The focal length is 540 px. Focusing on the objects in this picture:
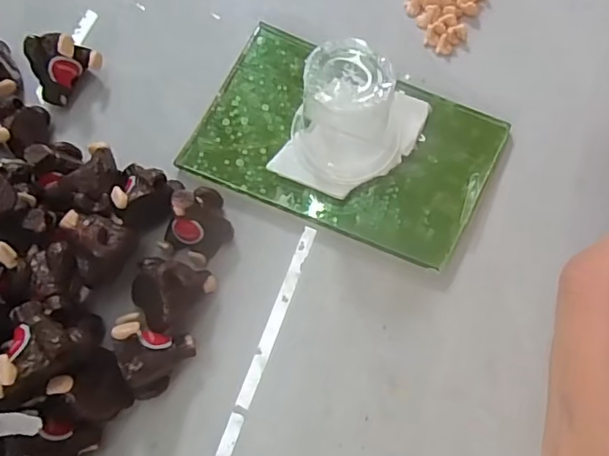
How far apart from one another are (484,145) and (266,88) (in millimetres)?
84

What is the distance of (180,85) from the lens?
216mm

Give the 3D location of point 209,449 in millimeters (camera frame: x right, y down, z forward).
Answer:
(-29, 68, 169)

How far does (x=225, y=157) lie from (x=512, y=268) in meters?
0.108

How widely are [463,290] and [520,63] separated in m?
0.100

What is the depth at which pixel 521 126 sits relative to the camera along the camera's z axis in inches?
8.07

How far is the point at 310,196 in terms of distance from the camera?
190 millimetres

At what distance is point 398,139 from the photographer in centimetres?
19.5

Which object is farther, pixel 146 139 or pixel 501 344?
pixel 146 139

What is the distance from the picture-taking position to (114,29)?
0.734 feet

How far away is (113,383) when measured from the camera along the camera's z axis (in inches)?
6.37

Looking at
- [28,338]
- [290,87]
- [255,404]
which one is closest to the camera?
[28,338]

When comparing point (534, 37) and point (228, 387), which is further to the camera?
point (534, 37)

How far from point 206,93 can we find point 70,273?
8.7 centimetres

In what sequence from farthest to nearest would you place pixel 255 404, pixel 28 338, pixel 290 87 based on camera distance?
pixel 290 87 → pixel 255 404 → pixel 28 338

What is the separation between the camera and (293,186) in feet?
0.628

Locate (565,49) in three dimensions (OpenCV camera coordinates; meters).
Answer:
(0.107, -0.073, 0.217)

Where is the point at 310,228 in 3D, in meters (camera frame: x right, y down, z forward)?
(0.002, 0.000, 0.192)

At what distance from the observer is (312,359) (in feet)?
0.584

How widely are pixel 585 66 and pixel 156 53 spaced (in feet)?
0.567

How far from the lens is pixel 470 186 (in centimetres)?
18.8

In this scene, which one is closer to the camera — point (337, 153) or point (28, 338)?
point (28, 338)

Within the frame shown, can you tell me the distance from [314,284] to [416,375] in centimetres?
4.5
